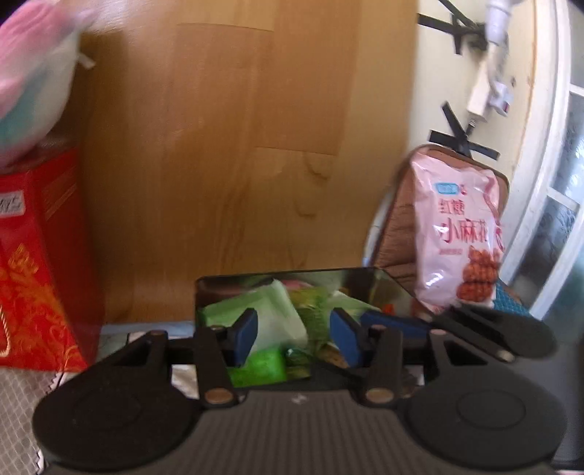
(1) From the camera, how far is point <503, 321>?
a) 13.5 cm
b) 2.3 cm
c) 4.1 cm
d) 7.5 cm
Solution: a)
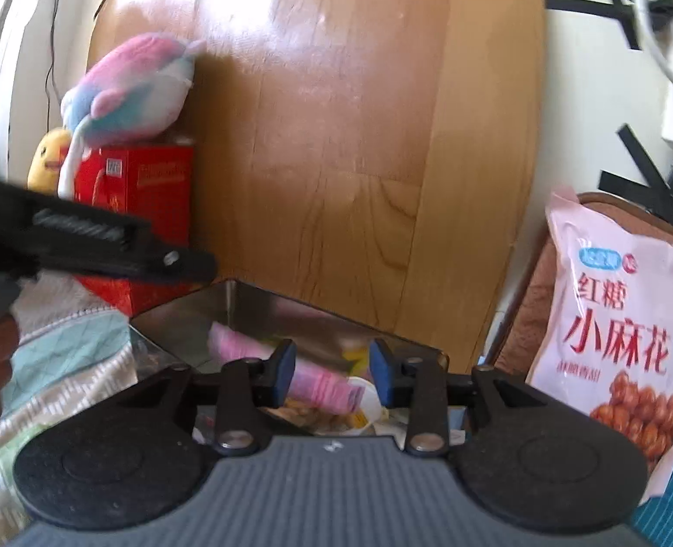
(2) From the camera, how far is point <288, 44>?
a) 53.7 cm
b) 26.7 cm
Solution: b)
